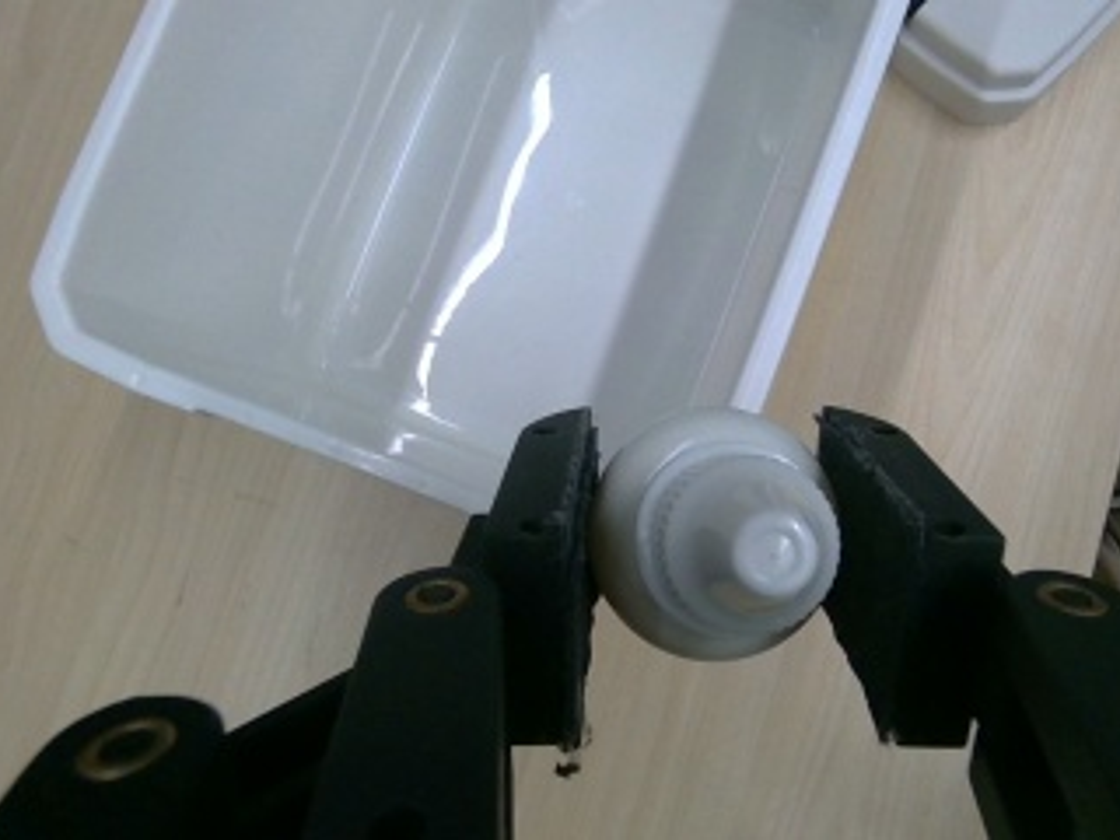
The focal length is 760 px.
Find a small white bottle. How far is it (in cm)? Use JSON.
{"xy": [715, 554], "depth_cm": 8.0}
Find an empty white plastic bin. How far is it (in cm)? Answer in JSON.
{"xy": [425, 225], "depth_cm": 31.5}
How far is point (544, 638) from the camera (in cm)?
7.6
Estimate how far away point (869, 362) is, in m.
0.303
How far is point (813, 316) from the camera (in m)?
0.305
